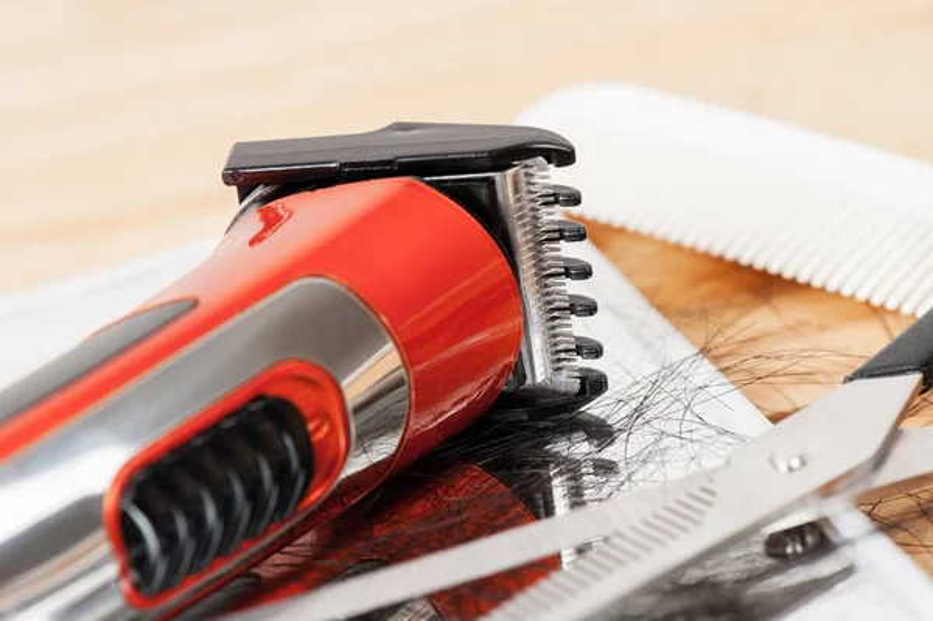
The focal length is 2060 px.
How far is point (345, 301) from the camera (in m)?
0.316
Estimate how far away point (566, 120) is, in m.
0.453
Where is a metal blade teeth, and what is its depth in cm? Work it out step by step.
Pixel: (552, 270)
Endpoints: (535, 159), (569, 388)
Size in the image = √((569 - 535)² + (388 - 159)²) = 232 px
Actual size ≈ 3.8 cm
Distance from the camera = focal length · actual size / size in the image = 2060 · 3.8 / 232 = 33.7 cm
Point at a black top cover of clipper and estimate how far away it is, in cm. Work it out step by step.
Pixel: (391, 154)
Endpoints: (226, 167), (568, 142)
Size in the image = √((568 - 226)² + (167 - 142)²) = 343 px
Actual size ≈ 5.8 cm
Distance from the camera = focal length · actual size / size in the image = 2060 · 5.8 / 343 = 34.8 cm
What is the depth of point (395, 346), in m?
0.319
